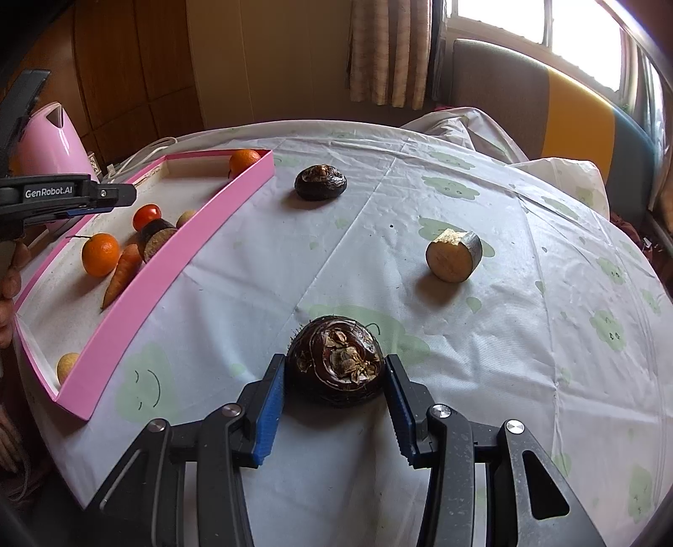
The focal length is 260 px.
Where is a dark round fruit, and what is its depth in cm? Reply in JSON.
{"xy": [335, 357], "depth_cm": 10.7}
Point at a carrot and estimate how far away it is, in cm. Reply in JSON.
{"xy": [129, 261], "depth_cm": 15.3}
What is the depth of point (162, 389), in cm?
11.1
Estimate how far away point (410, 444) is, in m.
0.068
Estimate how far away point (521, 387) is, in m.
0.110
